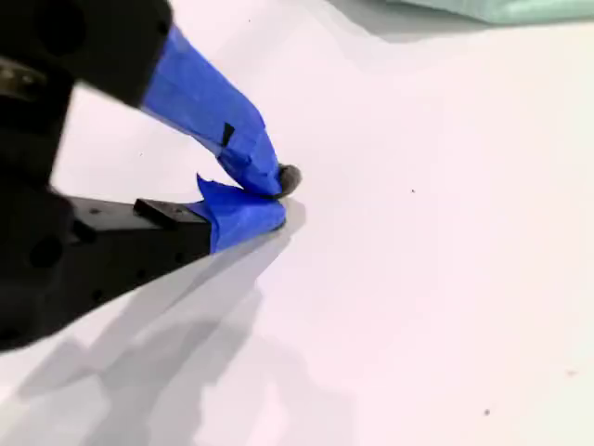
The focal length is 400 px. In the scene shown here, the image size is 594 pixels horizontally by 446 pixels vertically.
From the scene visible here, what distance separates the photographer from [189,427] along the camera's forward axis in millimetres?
105

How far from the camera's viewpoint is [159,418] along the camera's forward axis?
0.359ft

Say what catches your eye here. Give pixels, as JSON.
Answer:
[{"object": "table", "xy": [390, 251]}]

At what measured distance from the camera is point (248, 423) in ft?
0.335

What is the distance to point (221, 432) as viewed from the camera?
10.2 centimetres
